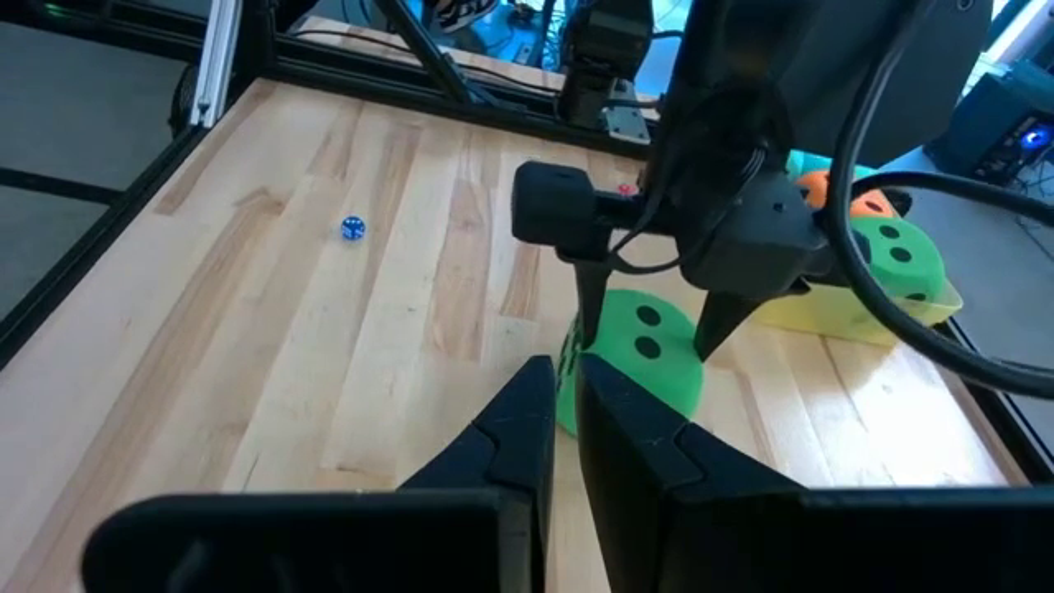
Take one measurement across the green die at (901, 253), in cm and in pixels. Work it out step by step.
Actual size ≈ 7.7 cm
Edges: (886, 217), (921, 301)
Size in pixels = √((921 − 886)² + (301 − 217)²) = 91 px
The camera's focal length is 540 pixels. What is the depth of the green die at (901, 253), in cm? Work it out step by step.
Depth = focal length × actual size ÷ size in pixels = 540 × 7.7 ÷ 91 = 45.7 cm
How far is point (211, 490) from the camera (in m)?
0.29
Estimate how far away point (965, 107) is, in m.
3.01
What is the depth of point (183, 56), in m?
0.56
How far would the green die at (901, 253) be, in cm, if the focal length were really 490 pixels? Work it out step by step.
Depth = focal length × actual size ÷ size in pixels = 490 × 7.7 ÷ 91 = 41.5 cm
